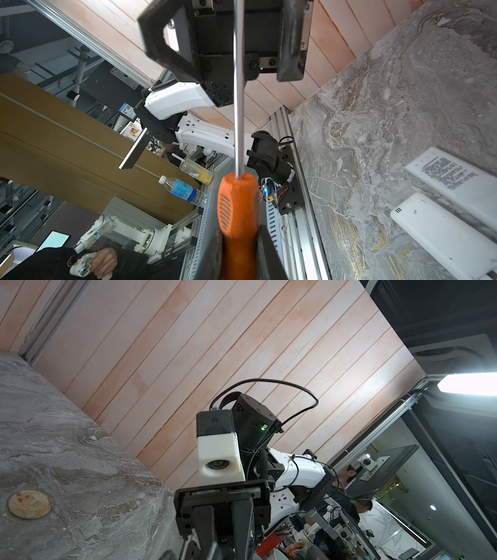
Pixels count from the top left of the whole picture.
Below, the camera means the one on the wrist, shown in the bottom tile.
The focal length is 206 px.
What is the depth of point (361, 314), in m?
0.715
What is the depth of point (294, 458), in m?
0.438
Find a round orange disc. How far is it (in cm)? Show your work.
Position in the image: (28, 504)
Edges: (29, 490), (29, 519)
Apparent size = 519 - 490 = 29 px
True size ~ 5.3 cm
Distance = focal length * true size / apparent size = 206 * 5.3 / 29 = 37.6 cm
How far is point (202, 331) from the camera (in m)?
0.701
